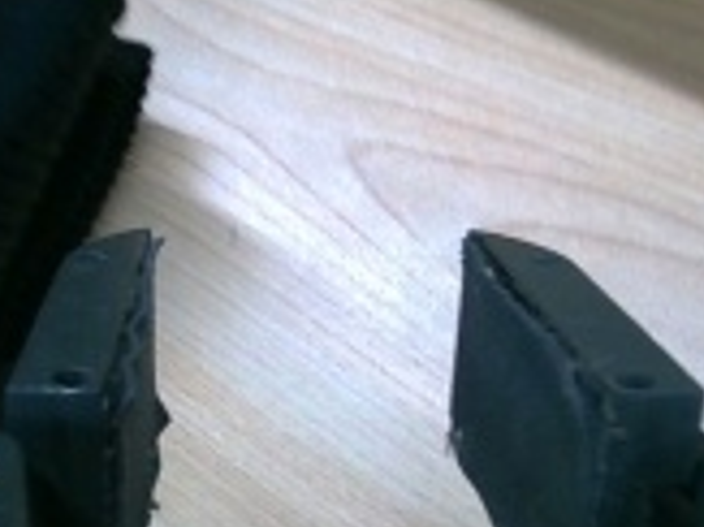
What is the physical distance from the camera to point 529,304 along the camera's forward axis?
0.081 meters

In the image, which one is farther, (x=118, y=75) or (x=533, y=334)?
(x=118, y=75)

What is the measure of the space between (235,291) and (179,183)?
2.4 cm

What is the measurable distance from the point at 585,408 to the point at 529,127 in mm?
107

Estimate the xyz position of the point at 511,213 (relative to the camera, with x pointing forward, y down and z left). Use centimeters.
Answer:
(16.5, -0.9, -2.7)

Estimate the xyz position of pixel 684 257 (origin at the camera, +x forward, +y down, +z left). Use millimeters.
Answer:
(161, -1, -53)

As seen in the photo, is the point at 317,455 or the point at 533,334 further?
the point at 317,455

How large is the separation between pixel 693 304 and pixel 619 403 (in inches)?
3.86

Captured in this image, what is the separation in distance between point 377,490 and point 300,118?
68 mm

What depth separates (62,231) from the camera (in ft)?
0.535

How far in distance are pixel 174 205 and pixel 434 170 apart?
0.047m

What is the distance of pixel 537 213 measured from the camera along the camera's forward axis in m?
0.165

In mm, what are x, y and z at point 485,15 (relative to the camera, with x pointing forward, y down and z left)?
(178, -46, -24)

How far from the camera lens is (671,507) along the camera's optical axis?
0.067 metres

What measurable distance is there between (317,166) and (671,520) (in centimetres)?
11.3

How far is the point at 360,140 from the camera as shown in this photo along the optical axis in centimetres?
17.2

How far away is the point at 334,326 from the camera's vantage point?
0.161 metres

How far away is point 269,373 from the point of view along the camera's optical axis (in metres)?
0.160

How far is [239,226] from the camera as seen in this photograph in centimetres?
16.9

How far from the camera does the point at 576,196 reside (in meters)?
0.165
